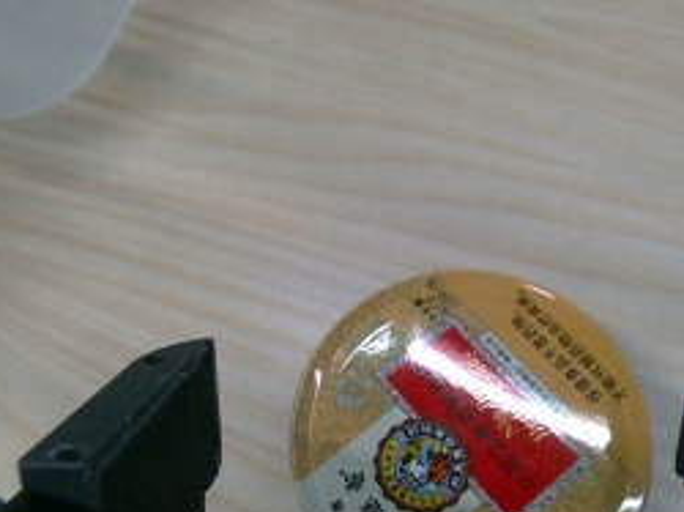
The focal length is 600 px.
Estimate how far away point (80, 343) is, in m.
0.15
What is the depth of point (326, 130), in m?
0.18
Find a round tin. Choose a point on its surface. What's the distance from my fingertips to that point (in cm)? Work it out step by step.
Where the fingertips would meet: at (437, 374), depth ≈ 11.2 cm
Round tin: at (474, 450), depth ≈ 11.3 cm
Forward = object depth - fingertip depth = 11.3 - 11.2 = 0.1 cm
Right of the fingertips ≈ 0.7 cm
Down from the fingertips ≈ 1.4 cm
Total distance = √(forward² + right² + down²) = √(0.1² + 0.7² + 1.4²) = 1.6 cm
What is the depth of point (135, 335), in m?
0.15
